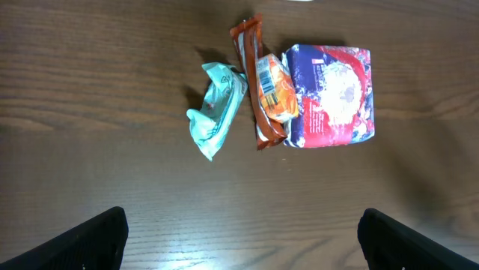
Give the depth of the small orange packet at (278, 100) relative to the camera. Use centimetres. 27.7 cm.
Give the depth of the teal packet at (210, 119) relative to the camera. Use centimetres. 27.9 cm.
Across, is the small orange packet at (278, 100) bigger than 2 cm? (yes/no) Yes.
